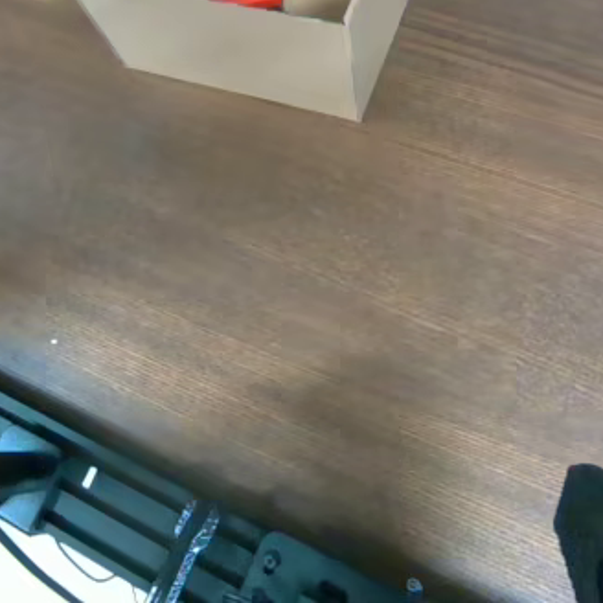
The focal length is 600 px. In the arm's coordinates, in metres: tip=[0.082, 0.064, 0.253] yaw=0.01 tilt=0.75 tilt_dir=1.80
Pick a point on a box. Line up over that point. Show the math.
Box: at (300, 57)
Going straight down, the gripper lands at: (367, 462)
Gap right in the image ~ -0.030 m
Gap up in the image ~ 0.239 m
Image right, in the arm's axes = (cos(yaw), sin(yaw)) = (cos(0.01), sin(0.01)) = (1.000, 0.010)
Image up, in the arm's axes = (-sin(yaw), cos(yaw)) = (-0.010, 1.000)
Move = gap right * image right + gap up * image up = -0.030 * (1.000, 0.010) + 0.239 * (-0.010, 1.000) = (-0.032, 0.239) m
Target = tip + move = (0.082, 0.064) + (-0.032, 0.239) = (0.050, 0.303) m
Length of the move = sqrt((-0.032)**2 + 0.239**2) = 0.241 m
Lined up before moving (within 0.02 m)? 0.241 >= 0.02, so no
